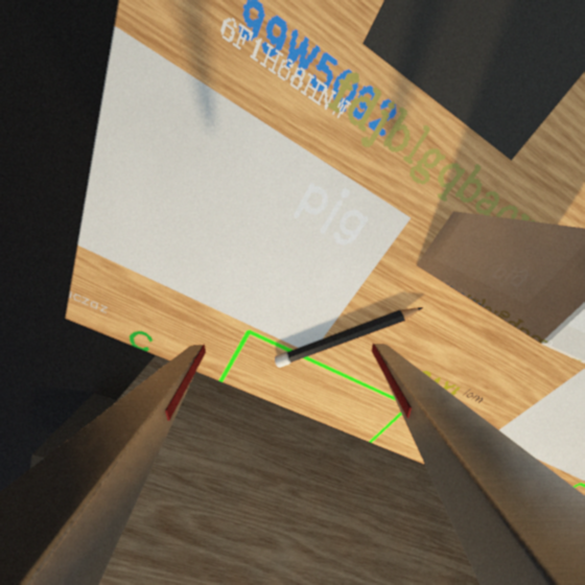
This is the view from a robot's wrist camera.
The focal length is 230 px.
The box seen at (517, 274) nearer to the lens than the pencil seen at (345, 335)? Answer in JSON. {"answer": true}
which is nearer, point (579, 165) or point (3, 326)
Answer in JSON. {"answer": "point (579, 165)"}
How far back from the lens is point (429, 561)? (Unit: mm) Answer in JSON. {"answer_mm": 487}
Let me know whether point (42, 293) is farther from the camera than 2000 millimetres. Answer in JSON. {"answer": false}
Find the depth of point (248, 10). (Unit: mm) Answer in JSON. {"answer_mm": 106}
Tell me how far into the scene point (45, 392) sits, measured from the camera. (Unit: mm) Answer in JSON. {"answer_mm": 1179}
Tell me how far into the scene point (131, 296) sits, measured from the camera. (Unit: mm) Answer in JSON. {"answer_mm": 166}
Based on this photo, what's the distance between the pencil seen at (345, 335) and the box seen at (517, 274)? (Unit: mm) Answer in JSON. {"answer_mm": 100}
